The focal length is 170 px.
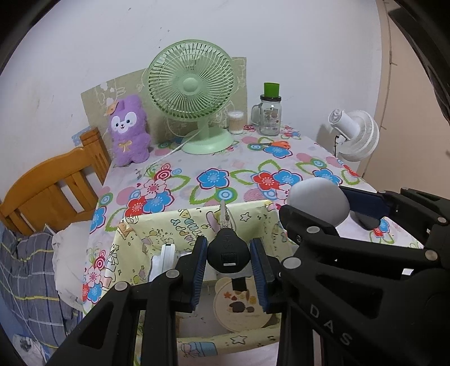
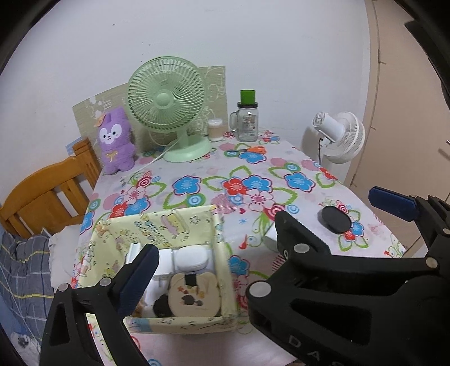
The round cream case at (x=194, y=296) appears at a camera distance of 207 mm.
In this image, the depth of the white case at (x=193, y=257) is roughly 252 mm.
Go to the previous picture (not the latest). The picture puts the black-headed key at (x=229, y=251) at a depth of 119 mm.
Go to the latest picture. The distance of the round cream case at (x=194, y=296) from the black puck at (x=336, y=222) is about 290 mm.
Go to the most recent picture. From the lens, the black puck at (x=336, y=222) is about 294 mm away.
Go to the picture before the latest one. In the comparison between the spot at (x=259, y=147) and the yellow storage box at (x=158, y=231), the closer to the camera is the yellow storage box at (x=158, y=231).
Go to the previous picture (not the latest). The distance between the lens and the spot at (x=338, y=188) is 122 mm.
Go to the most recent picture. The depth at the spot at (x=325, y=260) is 57 mm.
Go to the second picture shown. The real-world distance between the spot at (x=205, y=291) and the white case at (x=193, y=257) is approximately 59 mm.
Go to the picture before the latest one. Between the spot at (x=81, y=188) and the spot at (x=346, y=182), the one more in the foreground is the spot at (x=346, y=182).
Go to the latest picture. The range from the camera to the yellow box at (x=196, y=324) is 123 mm.
